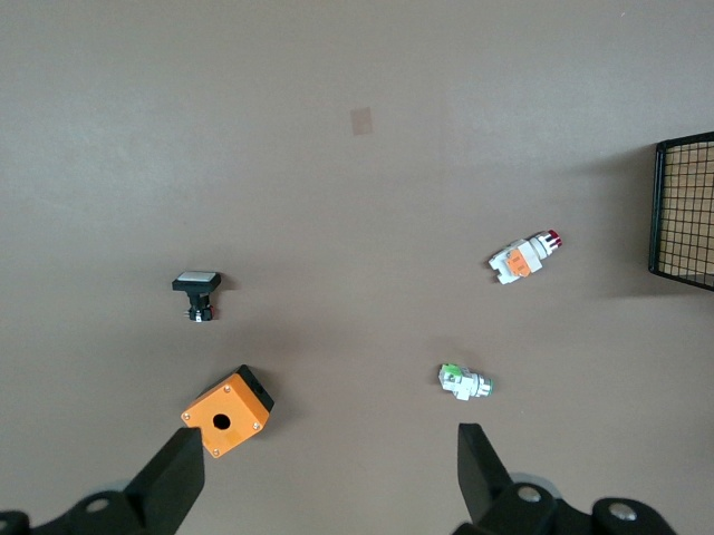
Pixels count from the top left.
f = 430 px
Input: How far do I shift left or right to line up with the orange box seen at (x=231, y=411)?
Output: Looks like 14.4 cm left.
